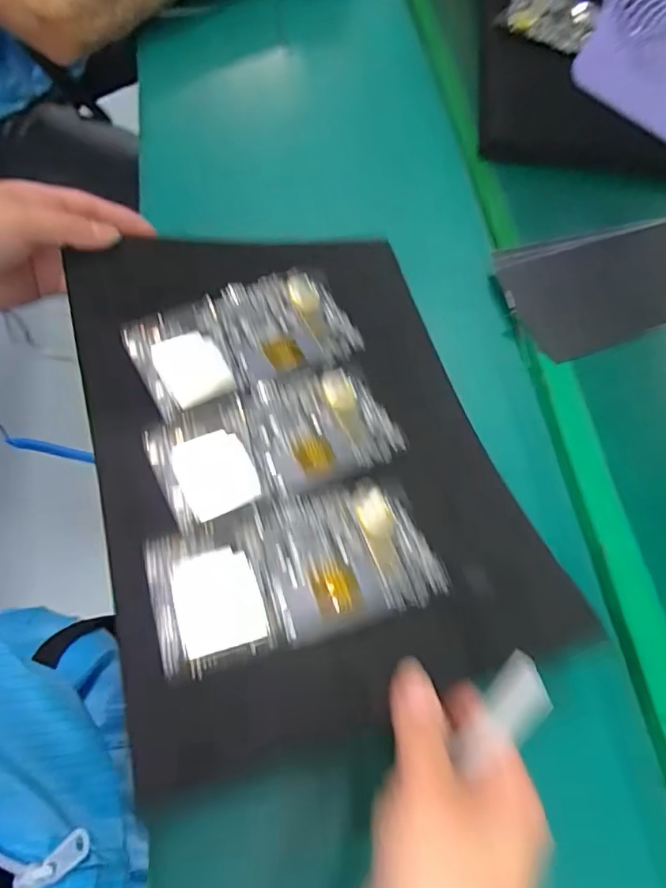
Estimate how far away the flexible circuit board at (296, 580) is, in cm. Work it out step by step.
Edge pixels: (153, 619), (423, 536)
True span: about 15.6 cm
Span in the image = sqrt((423 - 153)^2 + (619 - 536)^2) = 282 px
Focal length: about 560 px
Distance from the camera = focal length * true span / span in the image = 560 * 15.6 / 282 = 31.0 cm
